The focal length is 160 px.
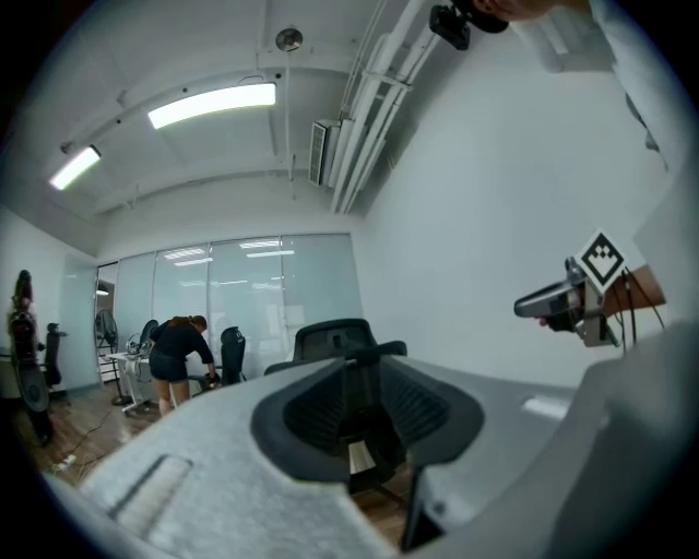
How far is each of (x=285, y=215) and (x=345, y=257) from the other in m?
1.409

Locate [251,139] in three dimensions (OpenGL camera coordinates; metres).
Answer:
(-1.633, 2.210, -1.881)

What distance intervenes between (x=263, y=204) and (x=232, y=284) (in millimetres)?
1606

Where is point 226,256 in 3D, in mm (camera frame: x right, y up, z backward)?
(-2195, 388, -2389)

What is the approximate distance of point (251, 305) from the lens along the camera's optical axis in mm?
2392

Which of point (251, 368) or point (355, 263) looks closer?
point (251, 368)

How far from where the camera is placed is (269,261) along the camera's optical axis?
2.630m

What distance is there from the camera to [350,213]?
3.370 metres

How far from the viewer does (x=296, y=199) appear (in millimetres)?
3032

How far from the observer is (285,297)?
2.603 metres

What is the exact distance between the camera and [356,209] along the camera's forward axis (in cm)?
344.9

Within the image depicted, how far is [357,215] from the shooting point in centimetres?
341.8

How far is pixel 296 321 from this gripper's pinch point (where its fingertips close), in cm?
273.8

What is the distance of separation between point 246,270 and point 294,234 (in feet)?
3.474

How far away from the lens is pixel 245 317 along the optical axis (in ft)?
7.597

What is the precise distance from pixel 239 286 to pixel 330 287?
1542 millimetres

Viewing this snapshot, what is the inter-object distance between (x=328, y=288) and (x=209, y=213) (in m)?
2.711

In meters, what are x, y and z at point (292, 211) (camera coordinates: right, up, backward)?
(-1.221, 1.310, -2.950)

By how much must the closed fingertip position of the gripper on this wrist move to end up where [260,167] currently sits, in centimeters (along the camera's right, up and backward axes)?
(-174.7, 210.0, -233.7)

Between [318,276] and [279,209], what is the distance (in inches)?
60.69

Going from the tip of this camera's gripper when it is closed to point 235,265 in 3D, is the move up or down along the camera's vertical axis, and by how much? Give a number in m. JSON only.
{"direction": "up", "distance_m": 0.270}

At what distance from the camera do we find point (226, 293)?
2.281 meters
